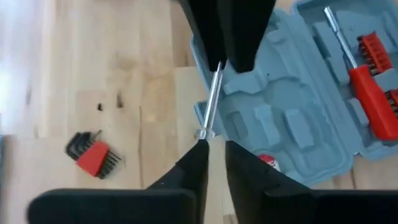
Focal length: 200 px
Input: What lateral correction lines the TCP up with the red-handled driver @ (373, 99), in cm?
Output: right by 18.7 cm
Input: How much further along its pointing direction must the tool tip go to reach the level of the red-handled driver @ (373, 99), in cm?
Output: 12.4 cm
